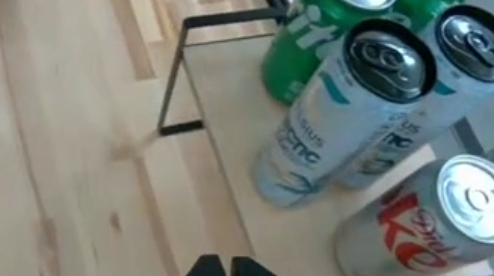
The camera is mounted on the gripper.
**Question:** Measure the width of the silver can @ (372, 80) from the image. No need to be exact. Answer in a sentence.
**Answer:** I'd say 5 cm.

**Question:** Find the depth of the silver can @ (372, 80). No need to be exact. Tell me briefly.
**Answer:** Close to 25 cm.

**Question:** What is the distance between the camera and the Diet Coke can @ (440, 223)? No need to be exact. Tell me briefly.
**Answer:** Around 27 cm.

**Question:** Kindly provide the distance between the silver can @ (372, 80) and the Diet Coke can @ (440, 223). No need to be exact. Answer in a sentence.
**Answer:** They're about 9 cm apart.

